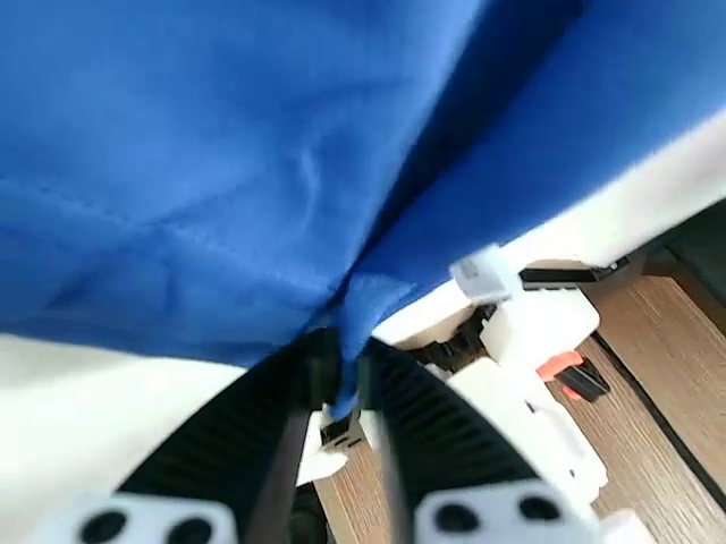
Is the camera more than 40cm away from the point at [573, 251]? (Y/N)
N

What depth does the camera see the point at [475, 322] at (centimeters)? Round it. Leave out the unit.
20

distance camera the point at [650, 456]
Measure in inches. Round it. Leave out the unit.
20

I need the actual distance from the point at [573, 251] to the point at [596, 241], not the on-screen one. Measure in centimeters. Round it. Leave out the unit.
1

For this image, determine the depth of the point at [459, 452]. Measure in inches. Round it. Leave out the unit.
4

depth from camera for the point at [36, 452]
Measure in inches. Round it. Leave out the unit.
5

